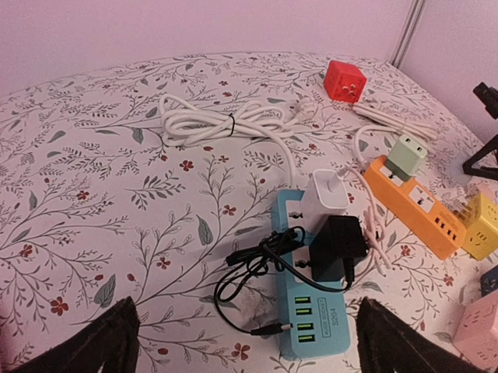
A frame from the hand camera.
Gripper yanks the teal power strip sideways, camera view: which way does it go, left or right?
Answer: left
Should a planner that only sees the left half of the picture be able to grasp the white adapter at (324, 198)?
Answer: no
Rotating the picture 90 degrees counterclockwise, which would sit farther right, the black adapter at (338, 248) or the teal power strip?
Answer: the teal power strip
